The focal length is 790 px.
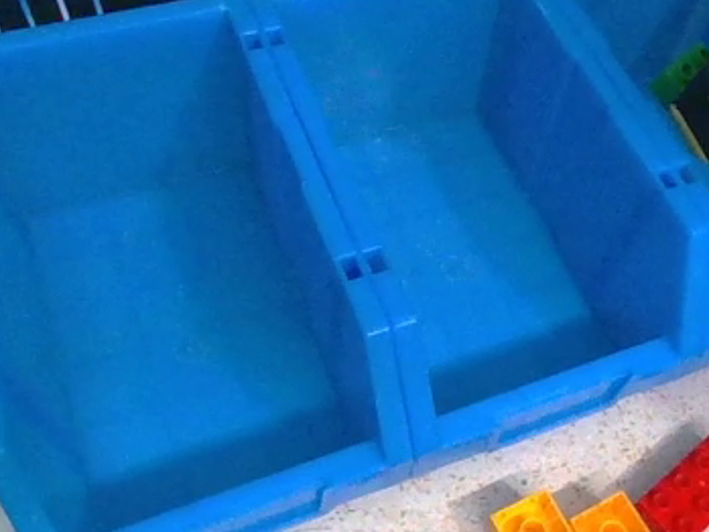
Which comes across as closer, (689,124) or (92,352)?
(689,124)

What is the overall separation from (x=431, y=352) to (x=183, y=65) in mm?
192

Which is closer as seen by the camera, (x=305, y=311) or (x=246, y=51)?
(x=246, y=51)

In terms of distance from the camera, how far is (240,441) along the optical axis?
0.396 m

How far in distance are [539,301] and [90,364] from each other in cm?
24.2

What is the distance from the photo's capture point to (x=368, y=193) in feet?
1.580

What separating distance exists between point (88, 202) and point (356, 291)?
0.712 ft

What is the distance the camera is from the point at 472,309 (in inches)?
17.31

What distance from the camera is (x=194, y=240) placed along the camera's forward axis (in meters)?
0.461

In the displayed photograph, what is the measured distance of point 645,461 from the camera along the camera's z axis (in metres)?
0.394

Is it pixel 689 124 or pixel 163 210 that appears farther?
pixel 163 210

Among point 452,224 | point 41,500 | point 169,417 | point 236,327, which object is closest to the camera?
point 41,500

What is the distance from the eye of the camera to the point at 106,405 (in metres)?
0.405

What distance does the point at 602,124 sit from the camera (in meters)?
0.389

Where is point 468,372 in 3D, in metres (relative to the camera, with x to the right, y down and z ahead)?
(0.061, 0.057, 0.418)

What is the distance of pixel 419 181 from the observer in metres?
0.489

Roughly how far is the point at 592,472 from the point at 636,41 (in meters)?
0.290

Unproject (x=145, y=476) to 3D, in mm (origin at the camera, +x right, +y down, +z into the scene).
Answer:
(-100, 101, 386)

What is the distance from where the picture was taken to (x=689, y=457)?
37.5 cm

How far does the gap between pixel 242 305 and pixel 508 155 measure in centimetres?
19.0

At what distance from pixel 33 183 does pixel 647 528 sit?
0.360 meters

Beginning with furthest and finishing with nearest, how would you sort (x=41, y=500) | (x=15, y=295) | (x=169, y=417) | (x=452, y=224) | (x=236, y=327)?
(x=452, y=224) → (x=236, y=327) → (x=169, y=417) → (x=15, y=295) → (x=41, y=500)

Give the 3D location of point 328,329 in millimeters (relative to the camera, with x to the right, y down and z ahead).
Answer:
(-12, 31, 387)
